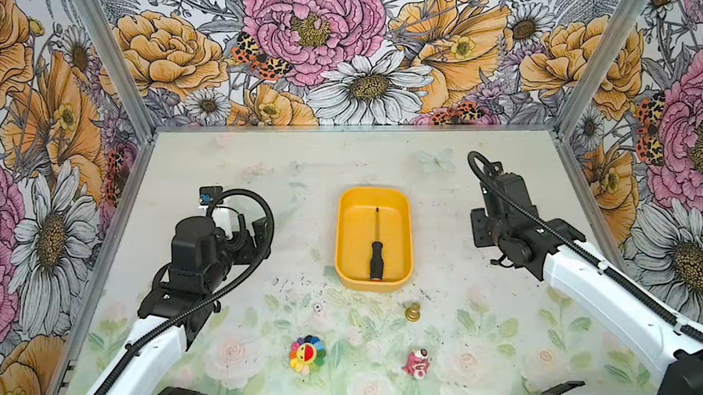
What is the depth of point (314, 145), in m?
1.218
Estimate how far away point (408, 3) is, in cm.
99.3
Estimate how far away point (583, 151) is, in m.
1.196
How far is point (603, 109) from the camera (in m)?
1.107
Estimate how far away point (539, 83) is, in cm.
116.8
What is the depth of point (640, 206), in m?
0.981
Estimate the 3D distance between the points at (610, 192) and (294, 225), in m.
0.785
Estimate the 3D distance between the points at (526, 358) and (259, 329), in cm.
52.3
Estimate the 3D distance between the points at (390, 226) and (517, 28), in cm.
55.9
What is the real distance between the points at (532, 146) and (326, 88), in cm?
59.4
